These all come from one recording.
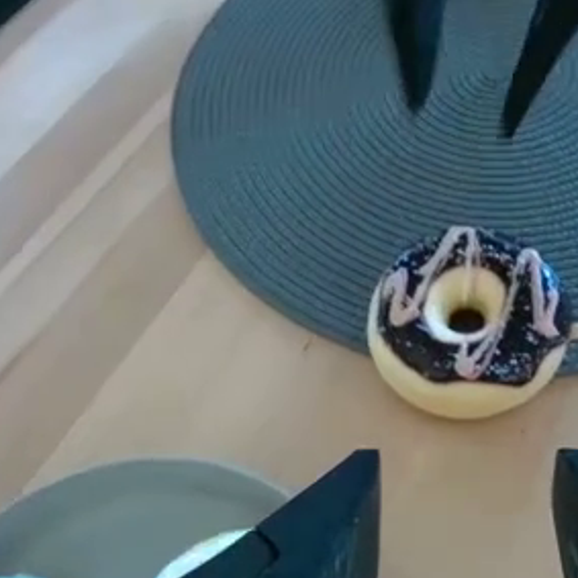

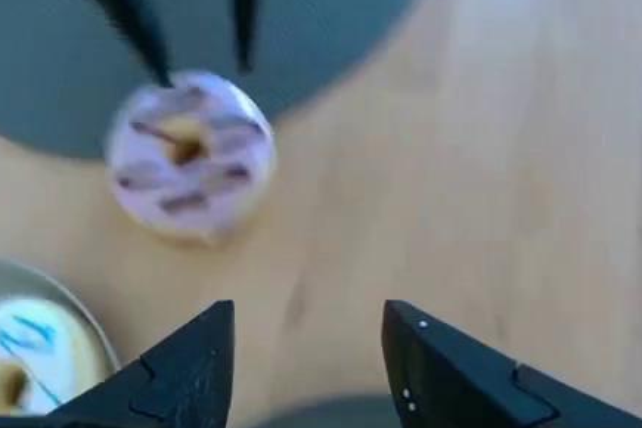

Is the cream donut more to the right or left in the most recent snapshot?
Left.

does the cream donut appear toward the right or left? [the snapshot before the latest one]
Right.

